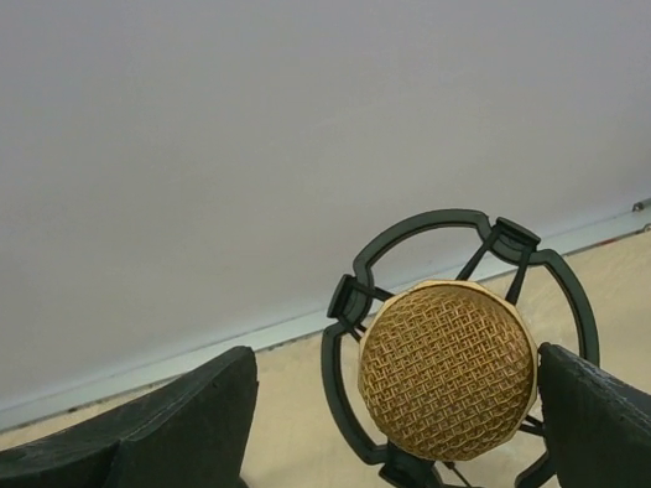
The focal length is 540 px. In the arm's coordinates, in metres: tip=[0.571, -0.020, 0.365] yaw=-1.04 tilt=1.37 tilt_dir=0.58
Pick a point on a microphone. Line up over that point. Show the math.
Microphone: at (448, 353)
Spot straight below the gripper: (391, 387)
Error right in the image ≈ 0.019 m
Error up in the image ≈ 0.001 m
Image right, in the arm's axes = (cos(yaw), sin(yaw)) = (cos(-1.04), sin(-1.04)) = (0.506, -0.862)
Image up, in the arm's axes = (-sin(yaw), cos(yaw)) = (0.862, 0.506)
Move = error right × image right + error up × image up = 0.019 × (0.506, -0.862) + 0.001 × (0.862, 0.506) = (0.010, -0.016) m
Target = tip + move = (0.571, -0.020) + (0.010, -0.016) = (0.581, -0.036) m
Length of the move = √(0.010² + (-0.016)²) = 0.019 m
Already lined up (within 0.02 m)? 0.019 < 0.02, so yes
